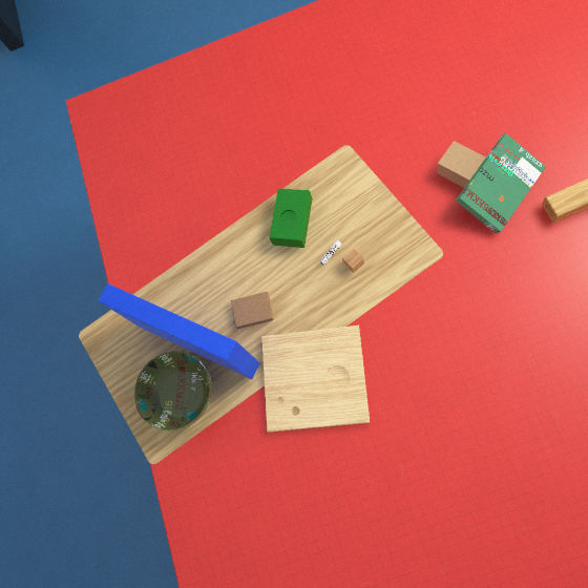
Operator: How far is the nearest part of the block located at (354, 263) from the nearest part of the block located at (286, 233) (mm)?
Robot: 69 millimetres.
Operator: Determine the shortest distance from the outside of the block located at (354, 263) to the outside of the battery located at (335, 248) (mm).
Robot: 20 millimetres.
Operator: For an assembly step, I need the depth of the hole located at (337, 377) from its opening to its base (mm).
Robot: 4 millimetres.
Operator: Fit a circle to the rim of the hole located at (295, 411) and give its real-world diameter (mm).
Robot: 13 millimetres.
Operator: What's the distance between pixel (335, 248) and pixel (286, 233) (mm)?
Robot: 81 millimetres.
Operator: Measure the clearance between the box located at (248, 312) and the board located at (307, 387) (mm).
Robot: 23 millimetres.
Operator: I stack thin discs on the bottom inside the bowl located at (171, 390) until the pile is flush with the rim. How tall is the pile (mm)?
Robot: 41 millimetres.
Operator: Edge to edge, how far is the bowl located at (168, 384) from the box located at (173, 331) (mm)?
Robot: 7 millimetres.
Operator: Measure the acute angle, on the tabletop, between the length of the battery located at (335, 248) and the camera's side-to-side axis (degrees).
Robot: 51 deg.
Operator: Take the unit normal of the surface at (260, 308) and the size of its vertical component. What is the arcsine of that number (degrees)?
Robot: 90 deg.
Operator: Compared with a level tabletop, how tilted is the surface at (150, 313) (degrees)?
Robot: 0 deg.
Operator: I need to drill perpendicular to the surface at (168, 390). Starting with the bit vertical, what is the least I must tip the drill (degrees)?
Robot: 0 deg.
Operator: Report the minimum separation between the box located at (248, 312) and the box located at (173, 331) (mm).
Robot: 34 millimetres.
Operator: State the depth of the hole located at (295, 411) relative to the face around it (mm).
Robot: 6 millimetres.
